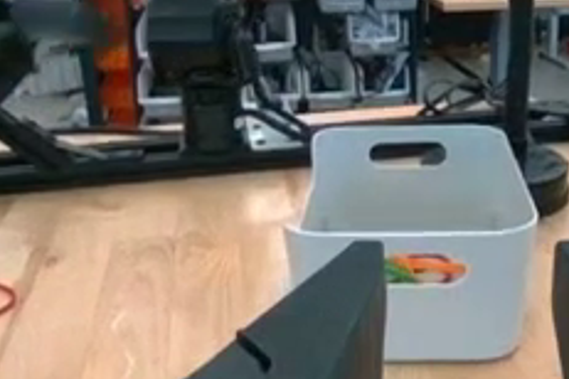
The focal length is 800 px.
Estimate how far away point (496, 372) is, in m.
0.428
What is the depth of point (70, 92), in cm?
283.1
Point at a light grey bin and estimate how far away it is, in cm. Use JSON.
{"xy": [447, 207], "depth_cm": 59.9}
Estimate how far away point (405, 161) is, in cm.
61.2
